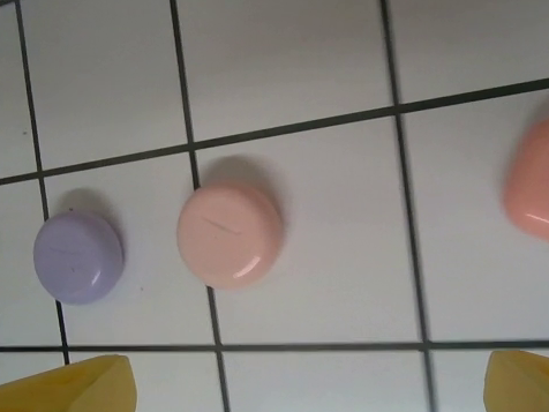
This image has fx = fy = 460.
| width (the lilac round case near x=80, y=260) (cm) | 5 |
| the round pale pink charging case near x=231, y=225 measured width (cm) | 5 |
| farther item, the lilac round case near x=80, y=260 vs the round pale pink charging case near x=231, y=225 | lilac round case |
